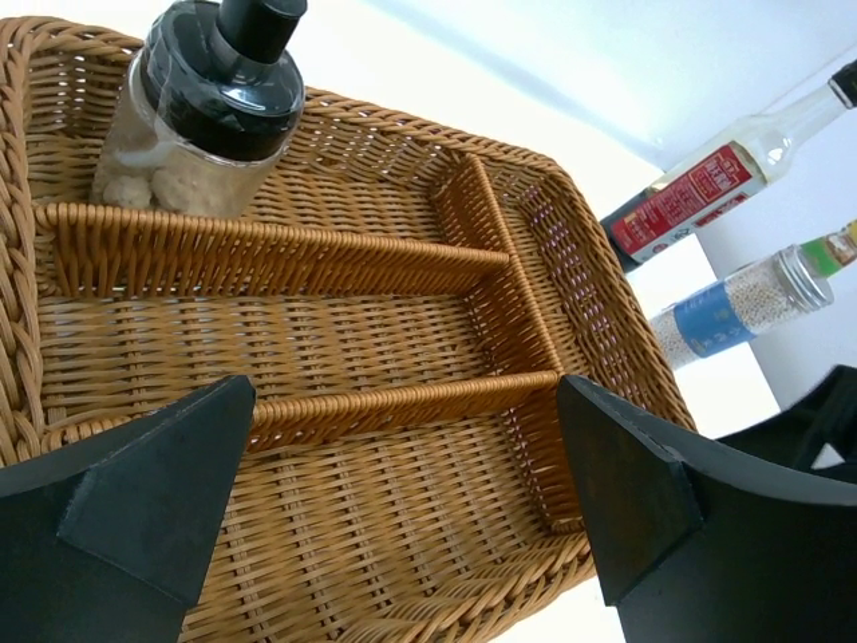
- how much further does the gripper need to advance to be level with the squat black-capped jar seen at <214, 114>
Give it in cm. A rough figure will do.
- 9 centimeters
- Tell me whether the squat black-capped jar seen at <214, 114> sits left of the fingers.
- yes
